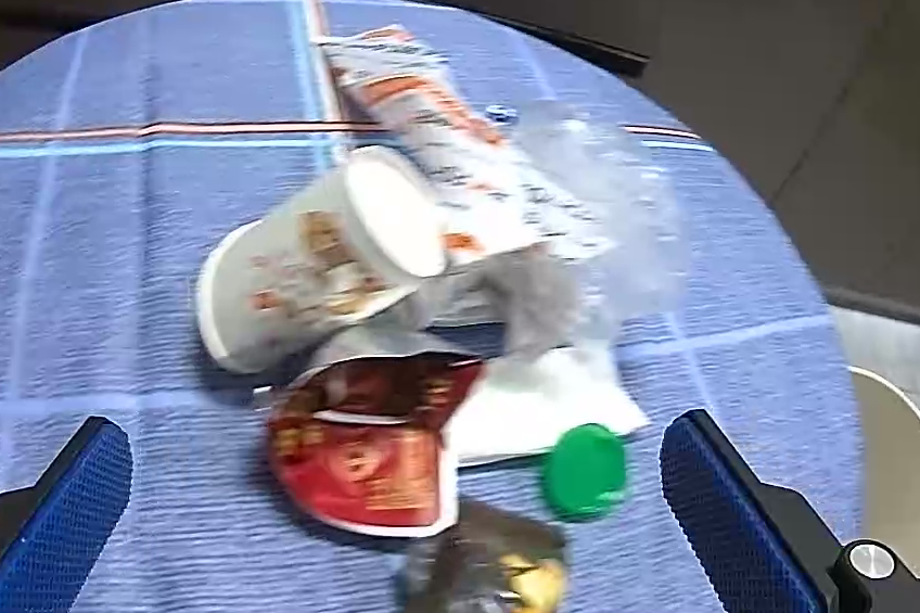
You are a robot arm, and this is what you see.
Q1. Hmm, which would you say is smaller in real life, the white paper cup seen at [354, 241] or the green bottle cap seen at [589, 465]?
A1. green bottle cap

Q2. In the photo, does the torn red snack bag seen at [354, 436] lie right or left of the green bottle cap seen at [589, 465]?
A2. left

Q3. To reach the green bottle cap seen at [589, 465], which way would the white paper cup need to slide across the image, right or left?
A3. right

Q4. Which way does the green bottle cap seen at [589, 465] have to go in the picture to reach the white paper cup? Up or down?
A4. up

